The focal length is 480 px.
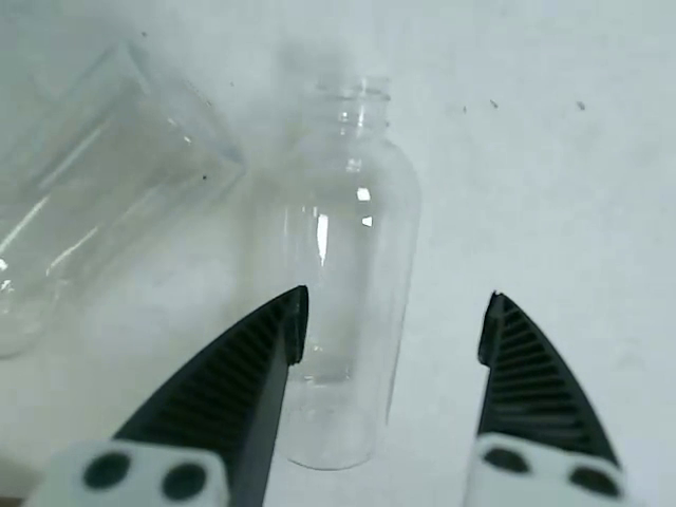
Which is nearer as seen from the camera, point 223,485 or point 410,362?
point 223,485

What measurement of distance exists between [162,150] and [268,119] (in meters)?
0.034

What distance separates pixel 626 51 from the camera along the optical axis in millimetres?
145

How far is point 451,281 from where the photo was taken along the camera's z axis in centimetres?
16.9

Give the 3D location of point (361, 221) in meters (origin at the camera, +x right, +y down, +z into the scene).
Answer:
(0.010, -0.008, 0.159)

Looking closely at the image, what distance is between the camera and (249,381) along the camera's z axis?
0.100m

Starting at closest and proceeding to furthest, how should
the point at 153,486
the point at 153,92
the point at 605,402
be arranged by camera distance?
the point at 153,486
the point at 153,92
the point at 605,402

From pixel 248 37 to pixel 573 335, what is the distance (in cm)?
15.2

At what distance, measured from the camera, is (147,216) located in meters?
0.154

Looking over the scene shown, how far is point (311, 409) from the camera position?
184 mm

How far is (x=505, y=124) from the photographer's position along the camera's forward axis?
151 millimetres

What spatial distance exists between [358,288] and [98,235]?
87 mm

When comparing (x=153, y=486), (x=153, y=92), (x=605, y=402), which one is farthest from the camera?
(x=605, y=402)

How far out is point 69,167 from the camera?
0.146m

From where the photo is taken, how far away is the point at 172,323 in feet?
0.552

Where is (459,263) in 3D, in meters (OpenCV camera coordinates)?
(0.044, 0.006, 0.166)

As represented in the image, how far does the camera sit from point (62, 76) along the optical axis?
0.137 meters

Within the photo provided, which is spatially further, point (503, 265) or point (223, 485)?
point (503, 265)

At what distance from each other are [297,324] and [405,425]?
91 millimetres

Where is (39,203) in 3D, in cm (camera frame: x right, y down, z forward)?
(-9.1, -1.3, 15.0)

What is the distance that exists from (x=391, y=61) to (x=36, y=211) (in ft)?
0.389

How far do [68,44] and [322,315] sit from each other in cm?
11.3
